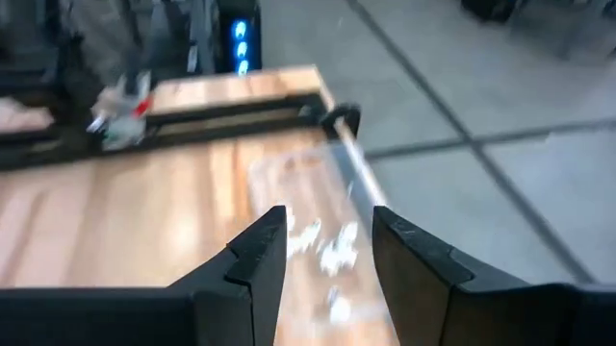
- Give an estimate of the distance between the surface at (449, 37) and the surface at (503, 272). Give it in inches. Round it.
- 127 in
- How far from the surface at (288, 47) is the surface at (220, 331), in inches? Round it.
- 106 in
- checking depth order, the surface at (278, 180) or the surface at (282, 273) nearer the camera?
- the surface at (282, 273)
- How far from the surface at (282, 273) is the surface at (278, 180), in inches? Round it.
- 14 in
